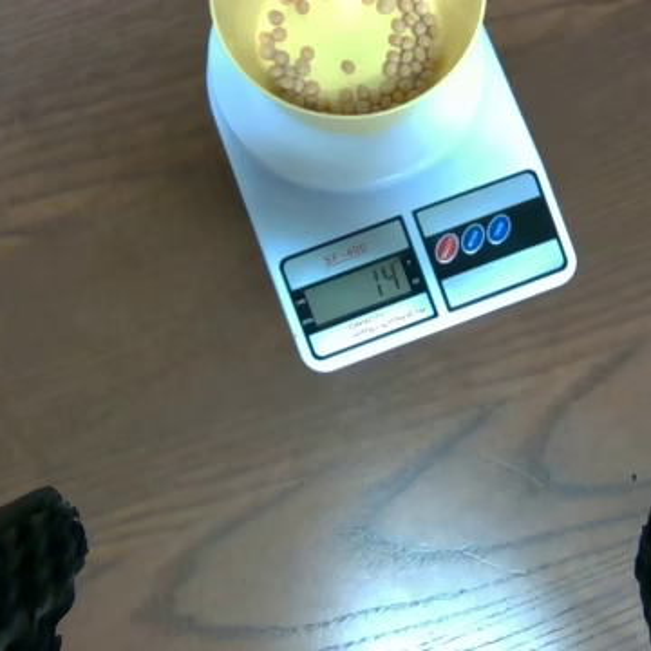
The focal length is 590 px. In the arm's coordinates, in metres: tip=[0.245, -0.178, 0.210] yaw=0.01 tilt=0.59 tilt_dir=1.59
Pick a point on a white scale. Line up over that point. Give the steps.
White scale: pixel (407, 217)
Spot straight below the gripper: (363, 446)
Error right in the image ≈ 0.021 m
Error up in the image ≈ 0.118 m
Image right, in the arm's axes = (cos(yaw), sin(yaw)) = (cos(0.01), sin(0.01)) = (1.000, 0.010)
Image up, in the arm's axes = (-sin(yaw), cos(yaw)) = (-0.010, 1.000)
Move = error right × image right + error up × image up = 0.021 × (1.000, 0.010) + 0.118 × (-0.010, 1.000) = (0.020, 0.118) m
Goal = tip + move = (0.245, -0.178) + (0.020, 0.118) = (0.265, -0.060) m
Length of the move = √(0.020² + 0.118²) = 0.120 m
Lined up before the move (within 0.02 m)? 0.120 ≥ 0.02, so no
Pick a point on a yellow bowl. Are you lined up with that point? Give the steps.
Yellow bowl: pixel (344, 28)
Spot straight below the gripper: (363, 446)
Error right in the image ≈ -0.012 m
Error up in the image ≈ 0.208 m
Image right, in the arm's axes = (cos(yaw), sin(yaw)) = (cos(0.01), sin(0.01)) = (1.000, 0.010)
Image up, in the arm's axes = (-sin(yaw), cos(yaw)) = (-0.010, 1.000)
Move = error right × image right + error up × image up = -0.012 × (1.000, 0.010) + 0.208 × (-0.010, 1.000) = (-0.014, 0.208) m
Goal = tip + move = (0.245, -0.178) + (-0.014, 0.208) = (0.231, 0.030) m
Length of the move = √((-0.014)² + 0.208²) = 0.208 m
Lined up (within 0.02 m)? 0.208 ≥ 0.02, so no
